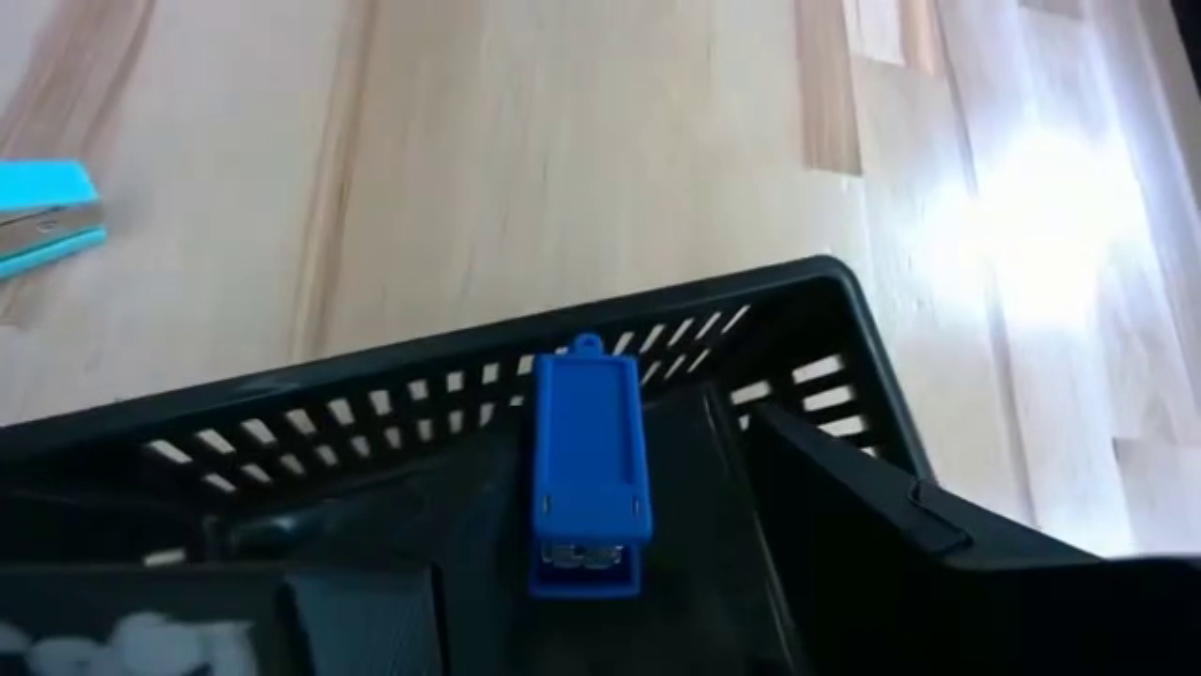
### Planning a pinch grasp: is the blue stapler narrower than the 4 centimetres finger gap?
yes

### real length of the blue stapler? In cm, please. A rough figure will do.
~4 centimetres

### What is the depth value of the blue stapler? In cm, please. A rough figure will do.
~9 centimetres

